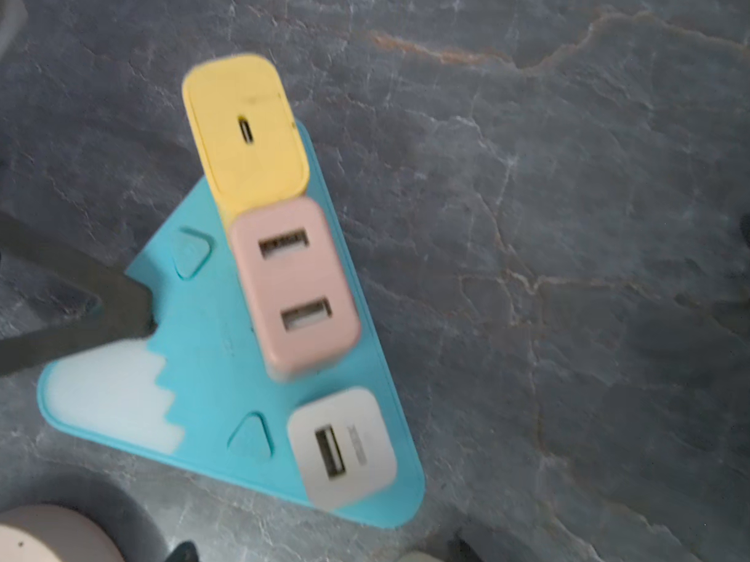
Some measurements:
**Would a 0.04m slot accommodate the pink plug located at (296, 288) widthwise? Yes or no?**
yes

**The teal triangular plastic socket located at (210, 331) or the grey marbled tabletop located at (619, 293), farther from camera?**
grey marbled tabletop

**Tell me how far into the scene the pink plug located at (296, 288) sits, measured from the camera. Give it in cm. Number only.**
10.0

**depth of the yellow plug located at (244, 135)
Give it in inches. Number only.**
4.4

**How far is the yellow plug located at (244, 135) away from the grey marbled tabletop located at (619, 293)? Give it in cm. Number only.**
15.9

